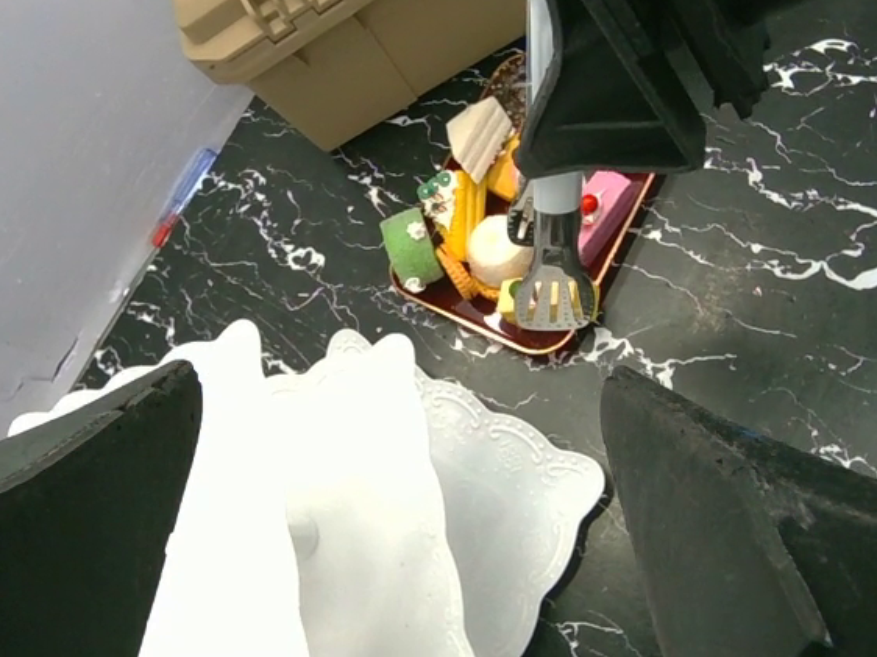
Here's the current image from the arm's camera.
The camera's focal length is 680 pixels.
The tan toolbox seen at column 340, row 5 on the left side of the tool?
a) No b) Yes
b
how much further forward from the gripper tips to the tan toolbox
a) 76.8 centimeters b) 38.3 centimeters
b
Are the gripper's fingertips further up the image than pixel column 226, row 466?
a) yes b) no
a
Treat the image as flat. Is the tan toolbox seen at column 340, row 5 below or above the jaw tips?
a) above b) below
a
